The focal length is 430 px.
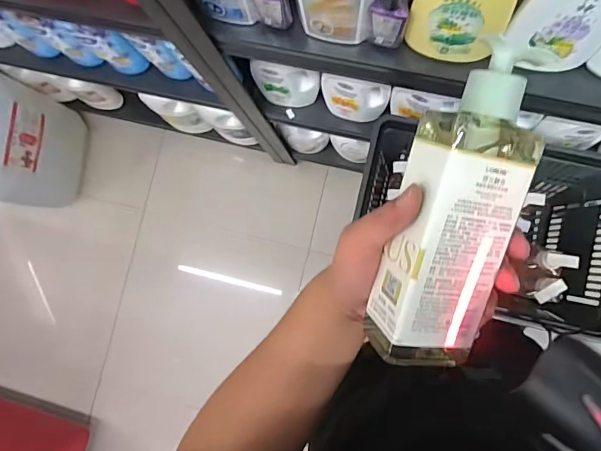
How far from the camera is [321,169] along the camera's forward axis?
162.1 cm

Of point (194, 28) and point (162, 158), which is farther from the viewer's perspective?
point (162, 158)

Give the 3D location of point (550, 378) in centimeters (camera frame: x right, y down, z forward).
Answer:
(13.6, 8.3, 23.3)

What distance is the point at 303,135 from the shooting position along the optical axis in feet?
3.844

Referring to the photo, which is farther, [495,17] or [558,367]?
[495,17]

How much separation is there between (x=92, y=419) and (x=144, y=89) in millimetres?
1207

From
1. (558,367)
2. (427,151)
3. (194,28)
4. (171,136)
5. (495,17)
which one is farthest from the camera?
(171,136)

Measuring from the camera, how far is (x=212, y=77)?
0.801 metres

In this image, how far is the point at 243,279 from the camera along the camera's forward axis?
1889mm

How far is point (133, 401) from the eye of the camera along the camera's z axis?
170.9 cm

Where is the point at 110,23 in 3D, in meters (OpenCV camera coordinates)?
(-0.350, -0.372, 0.802)

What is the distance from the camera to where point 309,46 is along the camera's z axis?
2.064 ft

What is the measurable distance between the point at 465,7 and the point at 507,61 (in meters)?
0.250

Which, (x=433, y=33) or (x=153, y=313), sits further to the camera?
(x=153, y=313)

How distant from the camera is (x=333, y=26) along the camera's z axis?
22.30 inches

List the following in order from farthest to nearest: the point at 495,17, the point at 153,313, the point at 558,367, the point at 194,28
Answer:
the point at 153,313 → the point at 194,28 → the point at 495,17 → the point at 558,367

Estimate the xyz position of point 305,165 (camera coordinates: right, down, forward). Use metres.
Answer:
(0.019, -0.225, 1.626)

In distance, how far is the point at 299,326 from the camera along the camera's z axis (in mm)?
361

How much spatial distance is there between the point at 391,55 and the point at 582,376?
1.625ft

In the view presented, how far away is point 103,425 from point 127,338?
323 millimetres

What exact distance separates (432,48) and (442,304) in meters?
0.392

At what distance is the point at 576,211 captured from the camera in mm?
856

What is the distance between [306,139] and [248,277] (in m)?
0.856
